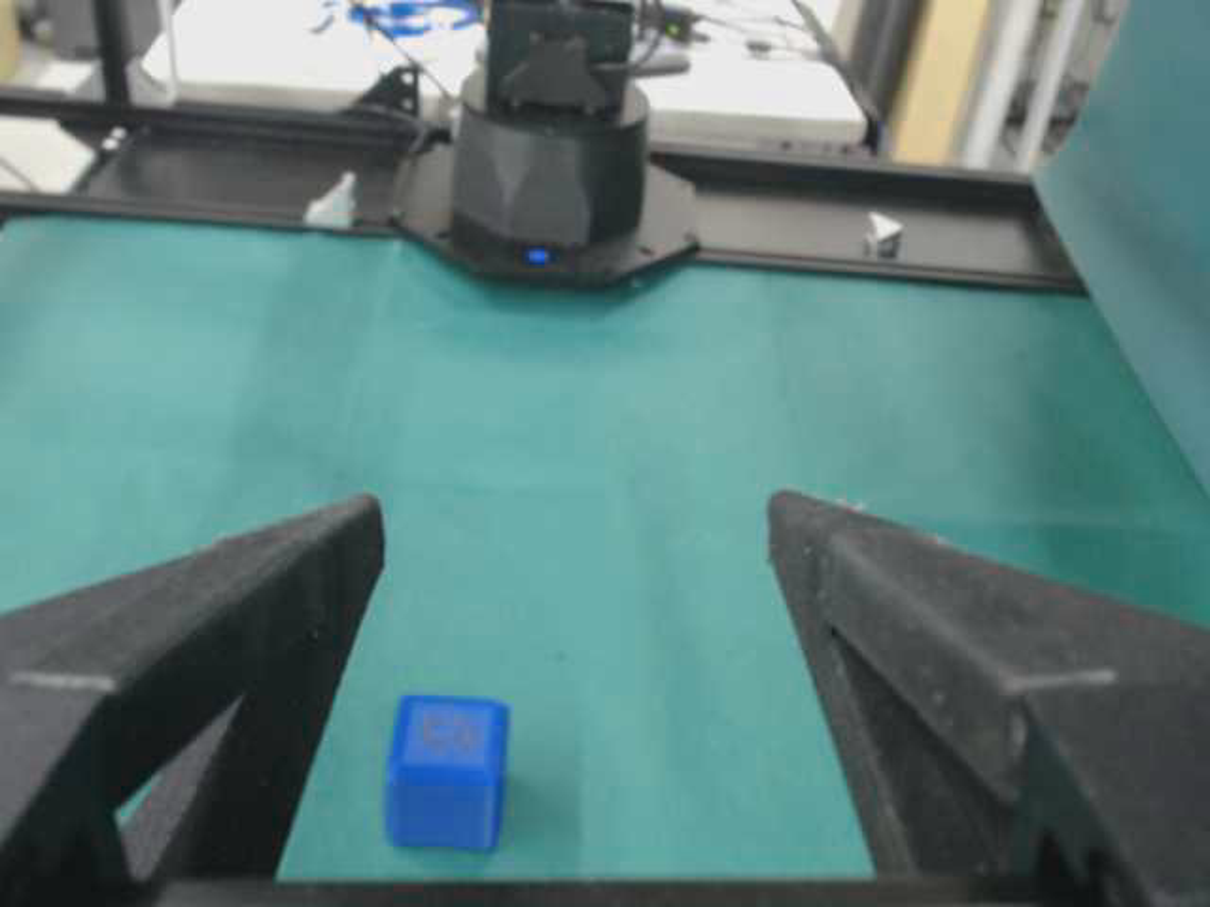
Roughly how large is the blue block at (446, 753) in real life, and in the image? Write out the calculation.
True size ≈ 5.1 cm
Opposite edges: (442, 846), (450, 697)
Size in the image = √((450 − 442)² + (846 − 697)²) = 149 px
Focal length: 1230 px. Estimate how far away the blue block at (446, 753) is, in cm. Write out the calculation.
Depth = focal length × true size ÷ size in the image = 1230 × 5.1 ÷ 149 = 42.1 cm
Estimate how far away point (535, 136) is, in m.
0.693
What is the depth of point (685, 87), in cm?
100.3
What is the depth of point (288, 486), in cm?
56.3
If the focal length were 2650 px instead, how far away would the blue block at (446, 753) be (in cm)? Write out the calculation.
Depth = focal length × true size ÷ size in the image = 2650 × 5.1 ÷ 149 = 90.7 cm
